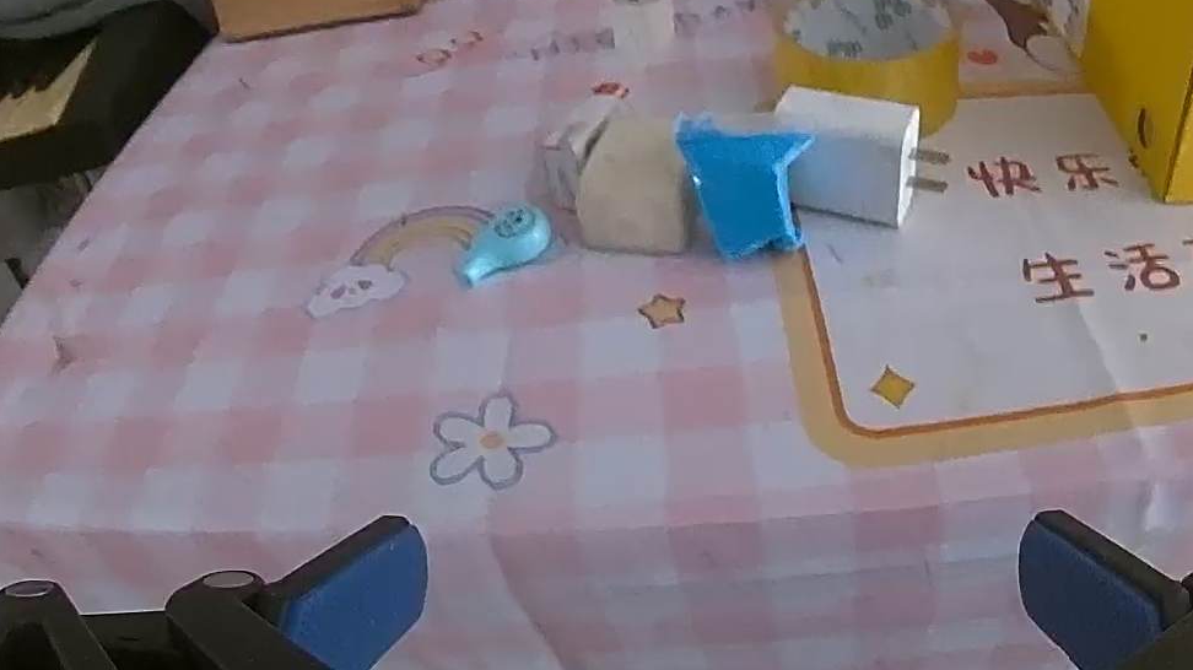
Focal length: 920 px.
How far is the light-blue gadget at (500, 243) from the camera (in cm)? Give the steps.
Real size ≈ 3.7 cm
Edges: (461, 258), (550, 225)
Apparent size = √((550 - 461)² + (258 - 225)²) = 95 px
Distance = focal length · real size / apparent size = 920 · 3.7 / 95 = 35.8 cm
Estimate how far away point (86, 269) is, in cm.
36.4
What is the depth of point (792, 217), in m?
0.354
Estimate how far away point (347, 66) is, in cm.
48.5
